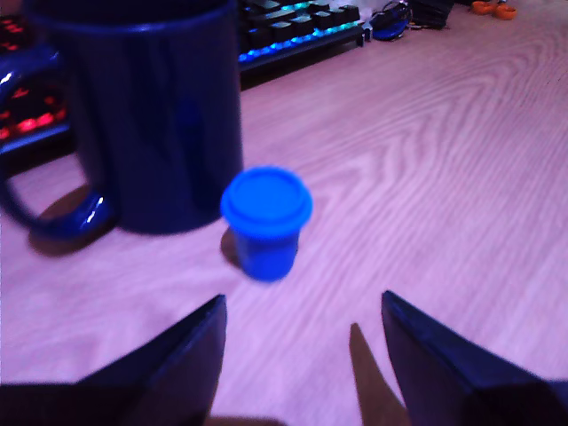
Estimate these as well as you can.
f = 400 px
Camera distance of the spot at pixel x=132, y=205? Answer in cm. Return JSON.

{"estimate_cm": 18.3}

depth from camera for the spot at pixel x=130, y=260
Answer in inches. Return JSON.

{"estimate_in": 7.2}

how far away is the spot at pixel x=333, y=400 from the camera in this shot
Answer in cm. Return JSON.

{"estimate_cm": 14.0}

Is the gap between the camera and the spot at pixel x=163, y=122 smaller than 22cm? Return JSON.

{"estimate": true}

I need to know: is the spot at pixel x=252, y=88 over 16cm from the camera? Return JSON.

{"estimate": true}

